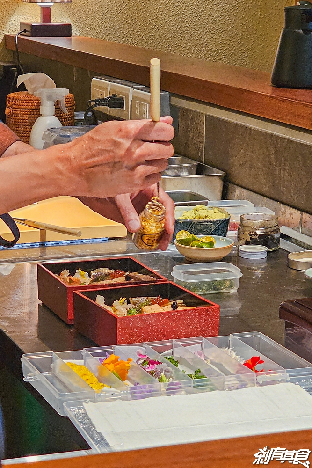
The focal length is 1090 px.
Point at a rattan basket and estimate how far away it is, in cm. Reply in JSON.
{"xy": [31, 113], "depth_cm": 251.0}
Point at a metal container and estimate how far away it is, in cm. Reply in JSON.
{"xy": [198, 182], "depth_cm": 192.3}
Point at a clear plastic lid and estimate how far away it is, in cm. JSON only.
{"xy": [206, 272], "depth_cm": 155.8}
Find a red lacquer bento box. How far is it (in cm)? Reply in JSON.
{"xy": [143, 323], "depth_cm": 132.7}
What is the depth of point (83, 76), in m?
2.74
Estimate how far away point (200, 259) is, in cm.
163.5
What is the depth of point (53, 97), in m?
2.44
